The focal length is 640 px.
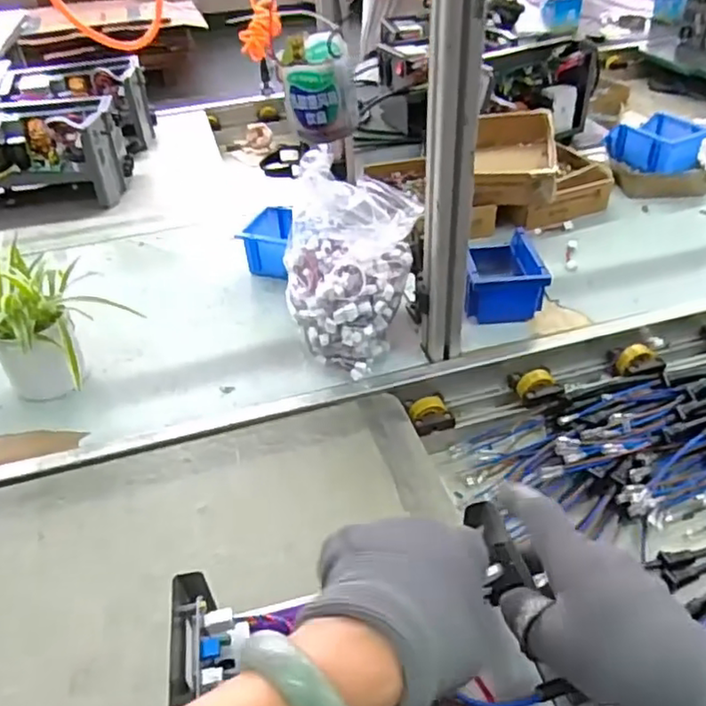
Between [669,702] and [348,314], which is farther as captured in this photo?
[348,314]

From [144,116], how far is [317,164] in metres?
0.80

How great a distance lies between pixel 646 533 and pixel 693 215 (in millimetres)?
630

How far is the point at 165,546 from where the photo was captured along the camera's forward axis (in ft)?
2.07

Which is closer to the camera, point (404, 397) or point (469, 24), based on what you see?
point (469, 24)

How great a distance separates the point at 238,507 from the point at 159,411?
0.18m

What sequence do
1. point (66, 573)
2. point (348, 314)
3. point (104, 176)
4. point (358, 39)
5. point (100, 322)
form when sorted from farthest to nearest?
1. point (358, 39)
2. point (104, 176)
3. point (100, 322)
4. point (348, 314)
5. point (66, 573)

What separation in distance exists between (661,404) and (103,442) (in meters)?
0.67

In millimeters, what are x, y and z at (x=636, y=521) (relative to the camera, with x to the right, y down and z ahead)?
(309, 184, 698)

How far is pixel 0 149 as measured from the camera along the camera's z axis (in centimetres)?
113.8

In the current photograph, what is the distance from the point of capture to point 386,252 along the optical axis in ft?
2.55

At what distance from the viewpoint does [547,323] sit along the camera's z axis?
2.805 feet

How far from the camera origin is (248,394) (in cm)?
78.8

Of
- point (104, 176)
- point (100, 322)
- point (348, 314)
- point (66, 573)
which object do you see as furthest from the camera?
point (104, 176)

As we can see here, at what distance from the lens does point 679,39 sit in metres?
1.84

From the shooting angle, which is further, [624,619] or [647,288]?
[647,288]

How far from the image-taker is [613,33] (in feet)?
6.35

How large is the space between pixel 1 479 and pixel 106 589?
7.97 inches

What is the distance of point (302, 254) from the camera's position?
30.68 inches

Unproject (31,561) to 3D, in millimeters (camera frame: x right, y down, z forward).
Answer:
(-313, 203, 622)

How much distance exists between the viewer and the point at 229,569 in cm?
61.2

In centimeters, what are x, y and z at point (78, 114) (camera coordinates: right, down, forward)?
(-51.2, -44.5, 119.3)

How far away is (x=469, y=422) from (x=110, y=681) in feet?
1.59
